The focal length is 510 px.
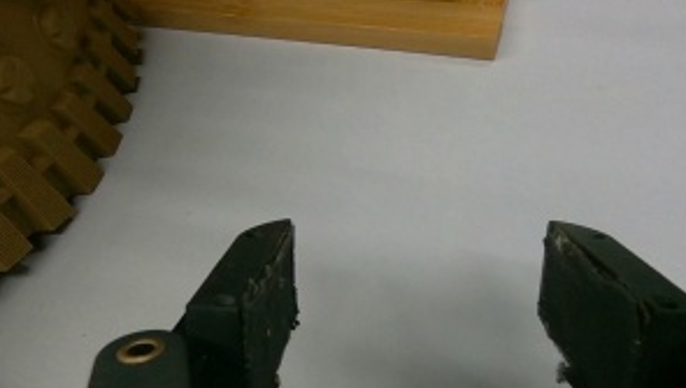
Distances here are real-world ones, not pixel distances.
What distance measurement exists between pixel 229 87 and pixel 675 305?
17.7cm

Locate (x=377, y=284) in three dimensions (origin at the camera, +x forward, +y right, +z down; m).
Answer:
(0.141, 0.010, 0.026)

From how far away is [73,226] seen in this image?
17.3cm

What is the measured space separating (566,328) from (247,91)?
15.4 centimetres

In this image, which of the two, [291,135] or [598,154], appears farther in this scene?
[291,135]

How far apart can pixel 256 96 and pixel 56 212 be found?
0.263 ft

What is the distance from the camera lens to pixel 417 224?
15.2 centimetres

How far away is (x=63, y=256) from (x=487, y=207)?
135 mm

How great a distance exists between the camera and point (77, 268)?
162 mm

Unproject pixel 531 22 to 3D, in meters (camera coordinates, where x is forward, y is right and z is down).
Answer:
(0.203, 0.076, -0.069)

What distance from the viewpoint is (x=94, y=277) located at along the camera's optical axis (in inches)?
6.24

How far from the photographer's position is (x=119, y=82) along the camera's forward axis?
0.668 ft

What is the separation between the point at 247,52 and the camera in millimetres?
218

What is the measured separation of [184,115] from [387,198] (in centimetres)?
9.0

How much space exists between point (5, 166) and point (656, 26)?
227mm

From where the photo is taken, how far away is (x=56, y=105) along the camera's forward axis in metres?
0.17

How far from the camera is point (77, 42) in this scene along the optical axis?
0.581 feet

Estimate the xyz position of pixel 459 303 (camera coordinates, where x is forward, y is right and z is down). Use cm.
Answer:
(13.4, 3.2, 3.0)

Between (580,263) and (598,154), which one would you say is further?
(598,154)

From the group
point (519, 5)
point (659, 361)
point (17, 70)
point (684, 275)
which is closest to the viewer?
point (659, 361)

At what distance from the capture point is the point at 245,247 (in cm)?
8.7

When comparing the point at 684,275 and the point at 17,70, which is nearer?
the point at 684,275

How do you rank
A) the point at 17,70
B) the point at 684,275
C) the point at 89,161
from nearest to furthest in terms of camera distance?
the point at 684,275, the point at 17,70, the point at 89,161
